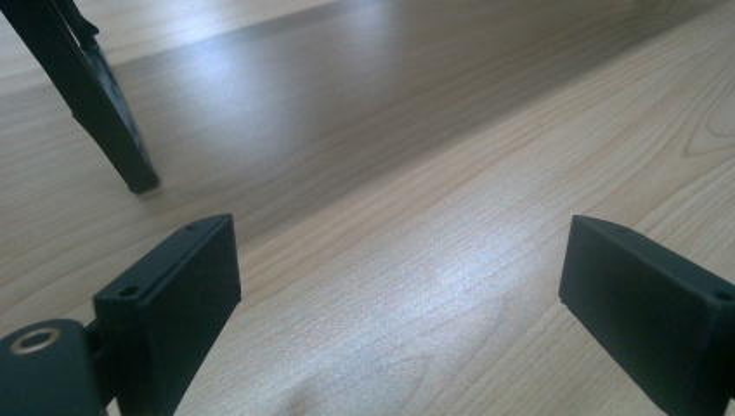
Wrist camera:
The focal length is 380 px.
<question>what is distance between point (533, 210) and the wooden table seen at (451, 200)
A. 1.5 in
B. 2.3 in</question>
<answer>A</answer>
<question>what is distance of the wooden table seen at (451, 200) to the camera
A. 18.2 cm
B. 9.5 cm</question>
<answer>A</answer>
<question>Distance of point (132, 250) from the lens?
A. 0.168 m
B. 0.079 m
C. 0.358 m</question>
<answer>A</answer>
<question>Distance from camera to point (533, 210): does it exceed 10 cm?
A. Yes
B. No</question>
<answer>A</answer>
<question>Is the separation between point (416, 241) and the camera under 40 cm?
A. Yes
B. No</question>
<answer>A</answer>
